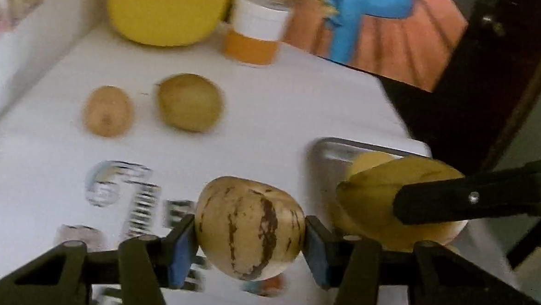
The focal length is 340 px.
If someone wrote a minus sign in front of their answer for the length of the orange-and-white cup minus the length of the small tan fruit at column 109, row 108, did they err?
Yes.

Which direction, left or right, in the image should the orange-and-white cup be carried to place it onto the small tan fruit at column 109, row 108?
Left.

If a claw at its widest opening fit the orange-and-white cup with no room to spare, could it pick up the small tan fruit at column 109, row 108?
Yes.

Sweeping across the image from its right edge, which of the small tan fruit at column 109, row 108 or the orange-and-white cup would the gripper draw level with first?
The orange-and-white cup.

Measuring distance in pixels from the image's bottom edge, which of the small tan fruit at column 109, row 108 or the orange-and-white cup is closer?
The small tan fruit.

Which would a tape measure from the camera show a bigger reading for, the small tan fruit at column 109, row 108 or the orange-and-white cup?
The orange-and-white cup.

